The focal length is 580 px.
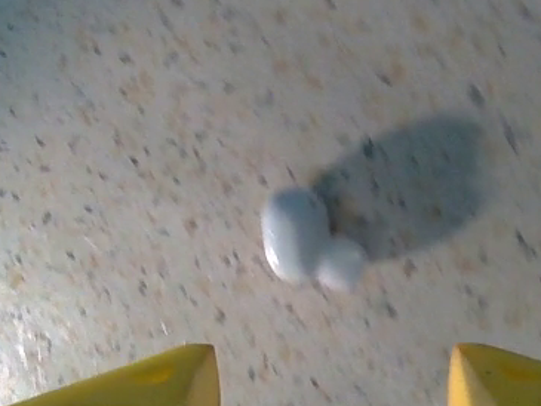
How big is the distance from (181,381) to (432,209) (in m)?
0.072

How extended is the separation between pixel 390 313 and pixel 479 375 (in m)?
0.062

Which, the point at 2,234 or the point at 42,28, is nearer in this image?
the point at 42,28

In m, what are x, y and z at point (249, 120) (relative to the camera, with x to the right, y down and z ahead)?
(-0.005, -0.020, 0.141)

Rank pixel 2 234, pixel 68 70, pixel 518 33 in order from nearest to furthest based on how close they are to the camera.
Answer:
pixel 518 33 → pixel 68 70 → pixel 2 234

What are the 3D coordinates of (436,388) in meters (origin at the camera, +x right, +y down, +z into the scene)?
(0.040, 0.044, 0.138)

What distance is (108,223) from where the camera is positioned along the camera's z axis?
16.5cm

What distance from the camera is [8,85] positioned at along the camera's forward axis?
0.550ft

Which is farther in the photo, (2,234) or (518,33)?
(2,234)

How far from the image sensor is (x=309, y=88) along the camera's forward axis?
0.133 m

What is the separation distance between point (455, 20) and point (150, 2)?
7.5cm

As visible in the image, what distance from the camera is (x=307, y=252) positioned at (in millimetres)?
130

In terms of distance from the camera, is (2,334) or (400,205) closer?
(400,205)

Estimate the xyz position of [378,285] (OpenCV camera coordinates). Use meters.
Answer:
(0.026, 0.019, 0.138)

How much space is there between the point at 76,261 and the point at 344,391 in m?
0.083

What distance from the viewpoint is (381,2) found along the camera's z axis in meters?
0.122

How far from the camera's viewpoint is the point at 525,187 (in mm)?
120

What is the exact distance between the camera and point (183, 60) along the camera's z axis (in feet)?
0.474

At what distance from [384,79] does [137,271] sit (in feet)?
0.282

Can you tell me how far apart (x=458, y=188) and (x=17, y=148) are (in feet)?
0.405

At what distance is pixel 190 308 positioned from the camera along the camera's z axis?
0.526ft

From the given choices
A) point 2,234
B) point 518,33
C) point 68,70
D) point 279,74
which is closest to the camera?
point 518,33

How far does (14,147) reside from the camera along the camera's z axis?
0.564 feet
